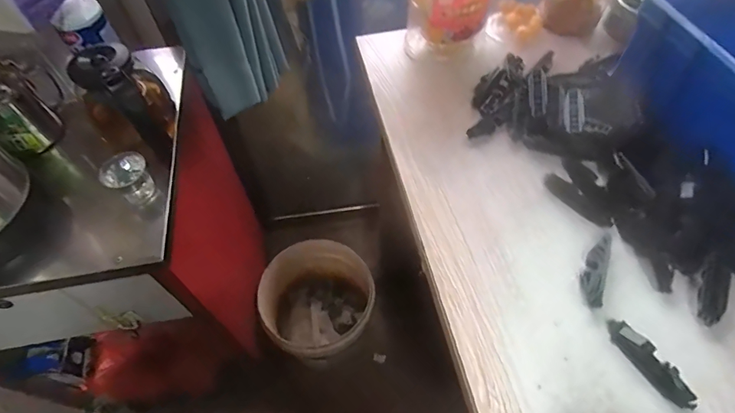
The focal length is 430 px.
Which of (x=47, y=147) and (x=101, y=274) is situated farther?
(x=47, y=147)

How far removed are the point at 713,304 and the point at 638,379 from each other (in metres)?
0.103

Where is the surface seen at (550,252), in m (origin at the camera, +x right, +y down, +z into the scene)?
(0.186, 0.047, 0.432)

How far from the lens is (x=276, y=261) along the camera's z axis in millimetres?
1018

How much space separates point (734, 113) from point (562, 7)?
29.2 cm

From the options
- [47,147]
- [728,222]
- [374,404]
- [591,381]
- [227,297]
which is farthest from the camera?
[374,404]

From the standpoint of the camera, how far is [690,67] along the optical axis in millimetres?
430

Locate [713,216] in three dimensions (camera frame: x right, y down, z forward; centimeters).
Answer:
(33.3, 0.9, 41.1)

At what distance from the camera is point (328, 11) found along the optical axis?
1.098 metres

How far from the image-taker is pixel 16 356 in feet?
2.488

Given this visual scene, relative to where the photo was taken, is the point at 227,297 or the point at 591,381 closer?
the point at 591,381

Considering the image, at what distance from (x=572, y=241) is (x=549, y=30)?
1.111 feet

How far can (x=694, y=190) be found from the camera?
0.422 metres

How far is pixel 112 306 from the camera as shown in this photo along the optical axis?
58.1cm

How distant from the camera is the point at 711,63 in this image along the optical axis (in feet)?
1.351

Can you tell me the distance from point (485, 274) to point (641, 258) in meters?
0.158

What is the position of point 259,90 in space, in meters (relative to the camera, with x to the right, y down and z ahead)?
(-0.181, -0.195, 0.717)

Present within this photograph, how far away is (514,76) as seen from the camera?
1.806ft

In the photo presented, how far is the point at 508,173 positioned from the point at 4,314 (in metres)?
0.648

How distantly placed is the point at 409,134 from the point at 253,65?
12.33 inches

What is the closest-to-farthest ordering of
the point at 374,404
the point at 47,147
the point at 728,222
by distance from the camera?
the point at 728,222, the point at 47,147, the point at 374,404

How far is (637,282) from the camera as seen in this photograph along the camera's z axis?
40.8cm

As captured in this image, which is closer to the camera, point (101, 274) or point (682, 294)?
point (682, 294)
